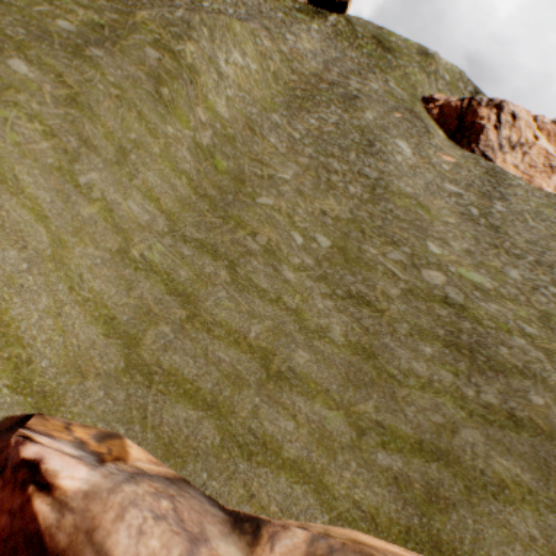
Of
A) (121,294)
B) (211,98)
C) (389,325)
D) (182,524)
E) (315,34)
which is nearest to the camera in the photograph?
(182,524)

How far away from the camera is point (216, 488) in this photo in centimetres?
967

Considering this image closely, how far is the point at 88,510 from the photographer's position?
5.32 m

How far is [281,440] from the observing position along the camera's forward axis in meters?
11.7

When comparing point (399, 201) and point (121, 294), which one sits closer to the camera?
point (121, 294)

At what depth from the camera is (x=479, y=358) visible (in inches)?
731

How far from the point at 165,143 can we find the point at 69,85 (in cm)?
459

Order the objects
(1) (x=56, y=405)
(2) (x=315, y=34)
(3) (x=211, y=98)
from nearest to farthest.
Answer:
(1) (x=56, y=405) < (3) (x=211, y=98) < (2) (x=315, y=34)

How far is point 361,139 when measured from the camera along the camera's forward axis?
36.0 m

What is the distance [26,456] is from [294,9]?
66.7 metres

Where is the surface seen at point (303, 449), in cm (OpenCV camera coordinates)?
(62, 445, 1181)

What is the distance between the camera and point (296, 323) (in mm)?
16644

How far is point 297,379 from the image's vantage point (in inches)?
555

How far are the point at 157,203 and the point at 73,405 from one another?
34.0 ft

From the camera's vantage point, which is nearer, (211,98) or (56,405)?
(56,405)

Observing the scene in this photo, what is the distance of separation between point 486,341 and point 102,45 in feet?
75.9

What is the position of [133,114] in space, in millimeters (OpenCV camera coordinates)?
(-6637, -7328, 21211)

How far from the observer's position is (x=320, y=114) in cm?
3785

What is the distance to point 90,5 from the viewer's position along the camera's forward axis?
27475mm

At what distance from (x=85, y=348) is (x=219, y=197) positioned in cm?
1219

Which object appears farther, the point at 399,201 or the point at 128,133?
the point at 399,201

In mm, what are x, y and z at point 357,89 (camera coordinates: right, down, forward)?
(7358, -17964, 47831)

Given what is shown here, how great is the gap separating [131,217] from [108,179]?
1.69m
